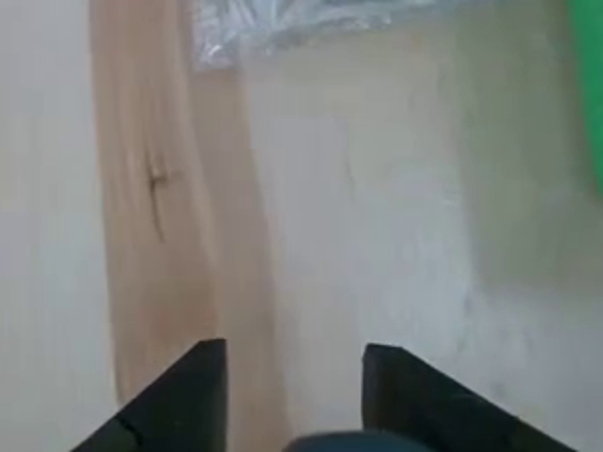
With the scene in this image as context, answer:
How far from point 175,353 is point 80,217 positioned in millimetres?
42

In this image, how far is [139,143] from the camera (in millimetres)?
163

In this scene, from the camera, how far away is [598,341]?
0.155 meters

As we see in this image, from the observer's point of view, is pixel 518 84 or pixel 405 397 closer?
pixel 405 397

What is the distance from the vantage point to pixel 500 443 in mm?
71

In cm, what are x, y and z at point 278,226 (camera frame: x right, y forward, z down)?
(-0.6, 15.9, 0.0)

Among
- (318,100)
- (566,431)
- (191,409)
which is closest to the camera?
(191,409)

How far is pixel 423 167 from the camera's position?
165 mm

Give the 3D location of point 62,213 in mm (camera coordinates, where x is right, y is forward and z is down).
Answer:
(-60, 157, -3)

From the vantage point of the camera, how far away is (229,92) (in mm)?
168

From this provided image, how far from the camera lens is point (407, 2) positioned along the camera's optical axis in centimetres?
17.6

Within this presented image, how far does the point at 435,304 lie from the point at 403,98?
2.11 inches

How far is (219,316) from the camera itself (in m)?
0.152

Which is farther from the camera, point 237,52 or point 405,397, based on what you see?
point 237,52

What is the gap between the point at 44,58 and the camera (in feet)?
0.553

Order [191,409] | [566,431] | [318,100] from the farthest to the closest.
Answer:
[318,100], [566,431], [191,409]

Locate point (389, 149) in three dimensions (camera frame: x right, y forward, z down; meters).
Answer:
(0.022, 0.166, -0.019)

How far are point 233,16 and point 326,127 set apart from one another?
0.040 metres

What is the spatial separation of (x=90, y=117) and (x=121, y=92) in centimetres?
1.1

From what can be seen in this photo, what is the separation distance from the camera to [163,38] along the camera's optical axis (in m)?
0.172

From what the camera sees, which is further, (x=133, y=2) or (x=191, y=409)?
(x=133, y=2)

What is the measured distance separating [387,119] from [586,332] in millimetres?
69

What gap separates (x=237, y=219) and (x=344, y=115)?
0.127 ft
